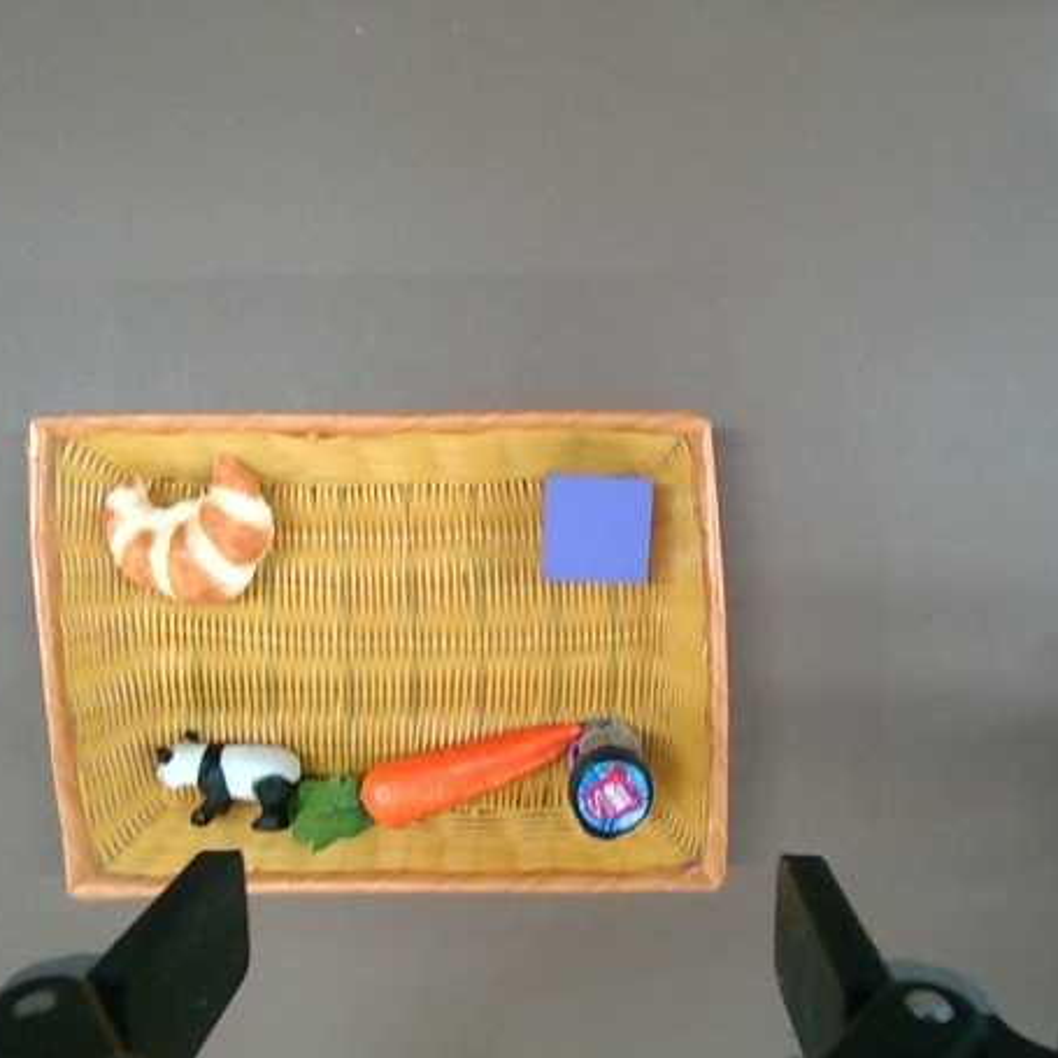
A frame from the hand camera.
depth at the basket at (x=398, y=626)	58.3 cm
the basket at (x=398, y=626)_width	27.7 cm
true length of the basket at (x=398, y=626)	39.6 cm
